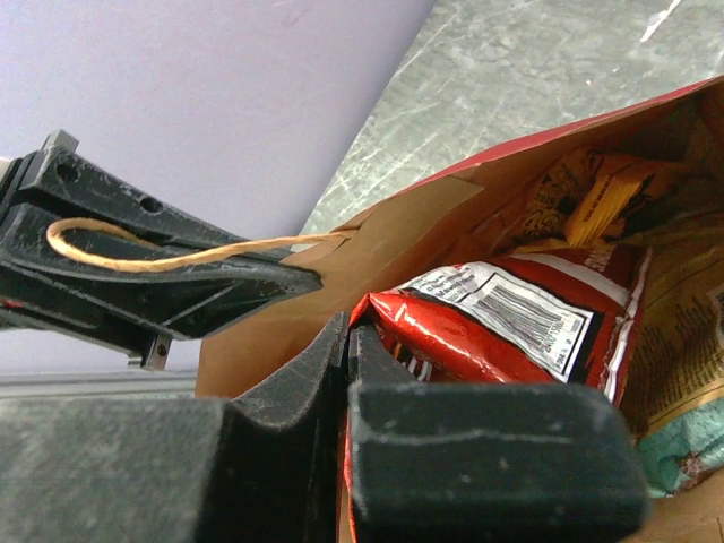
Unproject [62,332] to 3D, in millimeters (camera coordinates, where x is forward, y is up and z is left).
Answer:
(194, -28, 136)

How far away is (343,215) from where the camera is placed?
2.100 feet

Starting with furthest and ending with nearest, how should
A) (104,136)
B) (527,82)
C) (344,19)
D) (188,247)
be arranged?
(344,19)
(104,136)
(527,82)
(188,247)

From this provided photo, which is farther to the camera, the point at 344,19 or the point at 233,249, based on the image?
the point at 344,19

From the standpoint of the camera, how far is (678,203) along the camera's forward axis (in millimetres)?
314

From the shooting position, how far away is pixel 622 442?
3.2cm

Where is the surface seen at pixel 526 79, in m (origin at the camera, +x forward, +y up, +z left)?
(0.457, 0.195, -0.162)

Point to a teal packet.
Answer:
(692, 444)

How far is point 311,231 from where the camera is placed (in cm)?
69.0

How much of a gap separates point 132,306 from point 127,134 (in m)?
0.415

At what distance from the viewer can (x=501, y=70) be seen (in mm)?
481

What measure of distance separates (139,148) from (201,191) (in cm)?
10.0

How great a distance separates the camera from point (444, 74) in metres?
0.540

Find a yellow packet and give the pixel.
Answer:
(611, 192)

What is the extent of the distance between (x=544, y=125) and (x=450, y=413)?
462mm

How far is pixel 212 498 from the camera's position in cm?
3.0

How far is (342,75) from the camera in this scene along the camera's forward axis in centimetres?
60.9

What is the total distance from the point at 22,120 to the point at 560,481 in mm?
606

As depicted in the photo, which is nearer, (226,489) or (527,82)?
(226,489)
